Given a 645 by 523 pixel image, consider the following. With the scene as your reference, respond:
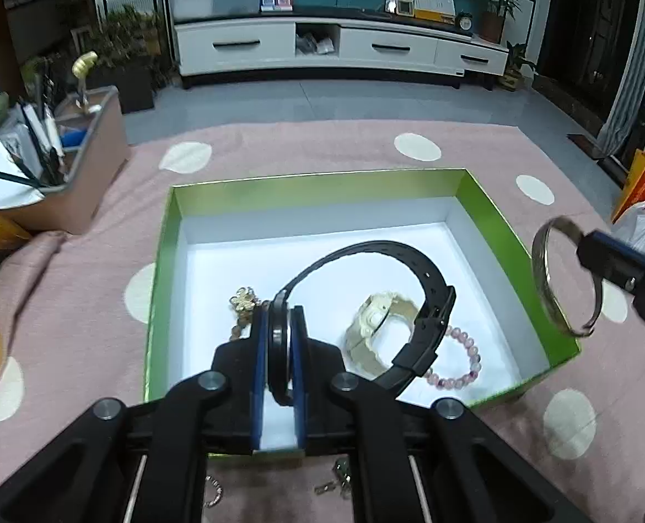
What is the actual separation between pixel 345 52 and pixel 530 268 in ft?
5.63

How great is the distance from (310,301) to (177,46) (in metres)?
1.65

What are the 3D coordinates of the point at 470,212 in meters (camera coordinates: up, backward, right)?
(0.045, -0.309, 0.147)

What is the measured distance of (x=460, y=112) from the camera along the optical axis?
5.343 feet

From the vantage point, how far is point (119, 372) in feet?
0.72

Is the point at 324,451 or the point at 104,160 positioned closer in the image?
the point at 324,451

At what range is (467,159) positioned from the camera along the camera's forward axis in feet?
1.50

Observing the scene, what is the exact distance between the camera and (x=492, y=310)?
0.29 m

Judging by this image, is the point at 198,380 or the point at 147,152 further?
the point at 147,152

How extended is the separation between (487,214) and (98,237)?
0.39m

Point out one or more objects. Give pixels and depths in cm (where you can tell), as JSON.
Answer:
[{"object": "green box", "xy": [487, 207], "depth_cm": 28.2}, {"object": "cream watch", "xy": [372, 325], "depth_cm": 22.9}, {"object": "pink bead bracelet", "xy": [462, 359]}, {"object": "black watch", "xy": [419, 320]}, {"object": "desk organiser", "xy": [76, 177], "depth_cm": 27.0}]

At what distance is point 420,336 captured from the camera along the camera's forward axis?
11.8cm

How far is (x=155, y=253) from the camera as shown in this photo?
11.66 inches

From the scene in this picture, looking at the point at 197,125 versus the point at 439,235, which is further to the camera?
the point at 197,125

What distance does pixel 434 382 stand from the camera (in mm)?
240

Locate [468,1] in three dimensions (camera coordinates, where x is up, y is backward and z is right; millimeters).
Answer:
(1671, -1607, 1064)

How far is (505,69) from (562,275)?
235.0 cm

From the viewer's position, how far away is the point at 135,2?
1.24 m
